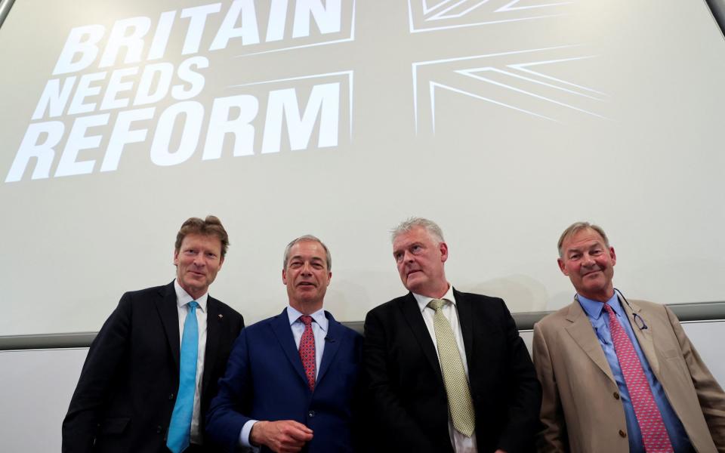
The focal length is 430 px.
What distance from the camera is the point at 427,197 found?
2441 mm

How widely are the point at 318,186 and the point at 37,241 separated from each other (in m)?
1.83

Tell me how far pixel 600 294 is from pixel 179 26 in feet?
11.0

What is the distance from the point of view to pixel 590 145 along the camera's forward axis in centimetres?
241

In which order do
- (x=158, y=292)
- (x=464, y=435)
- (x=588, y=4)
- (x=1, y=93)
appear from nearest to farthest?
(x=464, y=435)
(x=158, y=292)
(x=588, y=4)
(x=1, y=93)

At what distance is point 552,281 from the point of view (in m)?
2.20

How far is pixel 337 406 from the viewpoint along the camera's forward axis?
1637 millimetres

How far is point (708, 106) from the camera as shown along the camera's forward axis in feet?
7.77

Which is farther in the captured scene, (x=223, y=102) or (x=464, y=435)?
(x=223, y=102)

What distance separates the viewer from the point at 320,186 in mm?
2574

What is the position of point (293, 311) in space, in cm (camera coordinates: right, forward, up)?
(-30, 190, -37)

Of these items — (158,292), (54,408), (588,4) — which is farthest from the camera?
(588,4)

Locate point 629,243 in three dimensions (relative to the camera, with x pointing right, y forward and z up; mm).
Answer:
(1349, 2197, -86)

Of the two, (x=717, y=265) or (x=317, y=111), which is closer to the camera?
(x=717, y=265)

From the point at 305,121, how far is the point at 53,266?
1779 millimetres

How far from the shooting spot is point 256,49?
10.1 ft

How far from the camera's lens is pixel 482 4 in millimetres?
2936

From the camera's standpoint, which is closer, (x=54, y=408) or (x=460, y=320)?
(x=460, y=320)

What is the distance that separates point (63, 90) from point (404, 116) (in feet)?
8.52

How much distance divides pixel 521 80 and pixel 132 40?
290 cm

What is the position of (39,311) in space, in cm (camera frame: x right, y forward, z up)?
(-192, 259, -51)

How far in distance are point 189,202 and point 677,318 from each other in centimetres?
262

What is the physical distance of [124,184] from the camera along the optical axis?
2805mm
